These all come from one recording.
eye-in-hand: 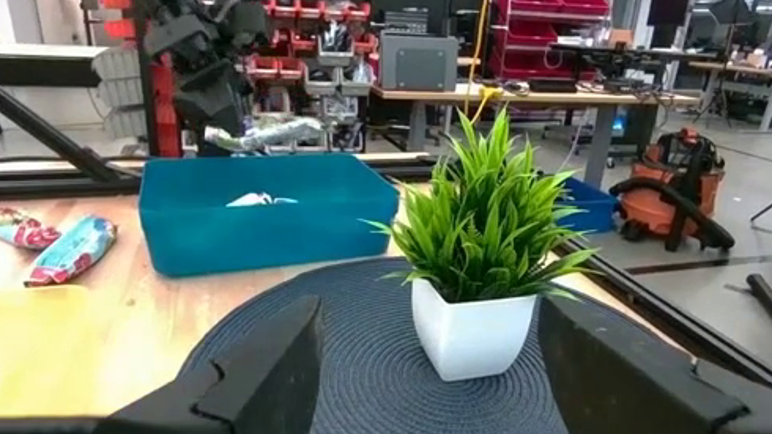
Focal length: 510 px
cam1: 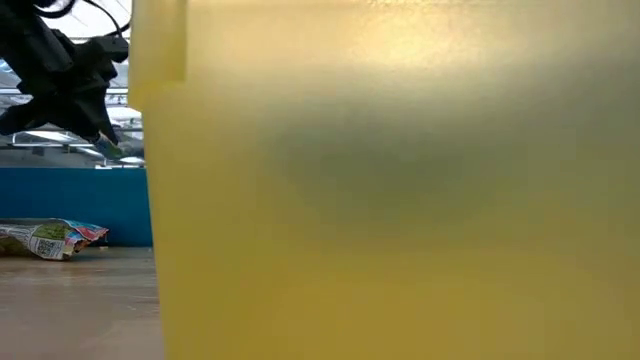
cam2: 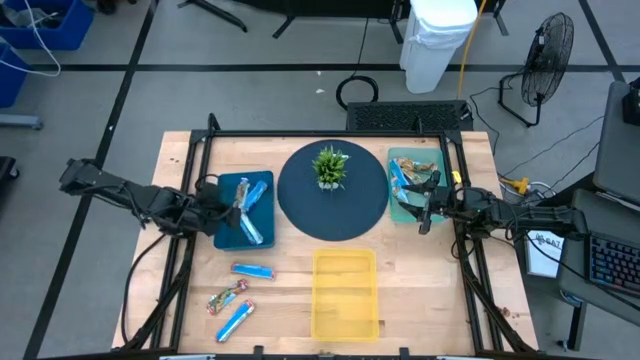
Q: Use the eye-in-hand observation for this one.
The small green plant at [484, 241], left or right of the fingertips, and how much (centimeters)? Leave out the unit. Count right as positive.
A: +5.1
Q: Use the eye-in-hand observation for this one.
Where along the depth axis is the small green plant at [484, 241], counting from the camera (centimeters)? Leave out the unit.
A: 31.3
